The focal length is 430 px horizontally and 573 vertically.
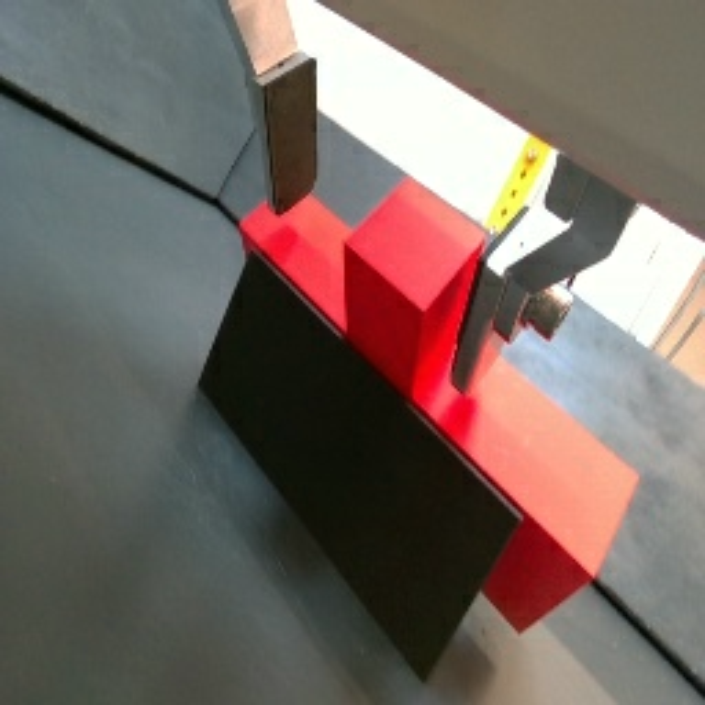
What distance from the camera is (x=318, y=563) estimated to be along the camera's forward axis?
0.142 meters

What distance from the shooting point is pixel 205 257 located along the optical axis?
1.061 feet

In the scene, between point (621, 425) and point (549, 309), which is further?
point (621, 425)

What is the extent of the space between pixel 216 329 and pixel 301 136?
11.3cm

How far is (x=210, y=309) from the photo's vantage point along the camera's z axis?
0.253 metres

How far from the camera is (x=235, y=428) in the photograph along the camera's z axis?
16.9 centimetres

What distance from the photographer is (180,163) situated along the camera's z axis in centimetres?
45.3

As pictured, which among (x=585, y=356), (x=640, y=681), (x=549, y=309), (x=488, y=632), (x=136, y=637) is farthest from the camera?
(x=585, y=356)

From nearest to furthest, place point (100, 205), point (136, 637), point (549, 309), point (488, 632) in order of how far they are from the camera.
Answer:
point (136, 637) → point (549, 309) → point (488, 632) → point (100, 205)

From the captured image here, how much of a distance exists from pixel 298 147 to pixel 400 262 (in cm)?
5.5

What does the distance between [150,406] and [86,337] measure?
0.033m

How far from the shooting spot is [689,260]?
44.4cm

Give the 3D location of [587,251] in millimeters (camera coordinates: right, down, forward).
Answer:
(50, -16, 87)

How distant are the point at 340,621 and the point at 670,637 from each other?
285mm

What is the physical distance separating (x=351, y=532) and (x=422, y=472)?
0.098 feet

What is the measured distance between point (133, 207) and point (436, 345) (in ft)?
0.859

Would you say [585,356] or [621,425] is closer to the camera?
[621,425]

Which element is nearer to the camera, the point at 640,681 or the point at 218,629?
the point at 218,629

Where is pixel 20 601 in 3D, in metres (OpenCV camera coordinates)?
(-0.061, 0.035, 0.081)

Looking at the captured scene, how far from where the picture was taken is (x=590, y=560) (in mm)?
118

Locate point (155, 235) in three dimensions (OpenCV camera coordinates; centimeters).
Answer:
(-12.7, -6.1, 29.0)

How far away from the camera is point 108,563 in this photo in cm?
9.7

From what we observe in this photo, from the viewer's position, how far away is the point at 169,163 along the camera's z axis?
0.439m
